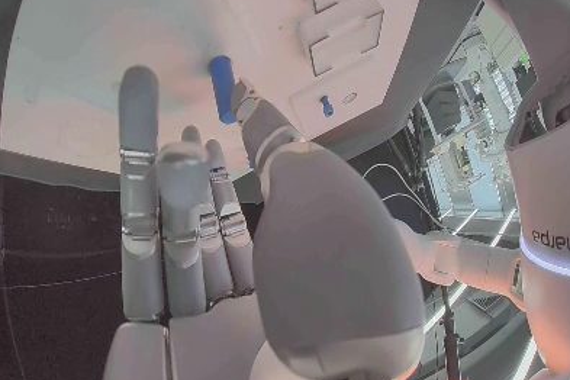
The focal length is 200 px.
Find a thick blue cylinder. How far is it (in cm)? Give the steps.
Location: (219, 68)
Edge pixels: (218, 56), (230, 124)
Size in the image = sqrt((230 - 218)^2 + (124 - 56)^2) = 69 px
True size: about 4.4 cm
Distance from the camera = focal length * true size / size in the image = 200 * 4.4 / 69 = 12.8 cm
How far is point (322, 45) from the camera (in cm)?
13.4
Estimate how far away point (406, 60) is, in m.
0.221
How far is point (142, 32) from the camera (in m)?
0.093
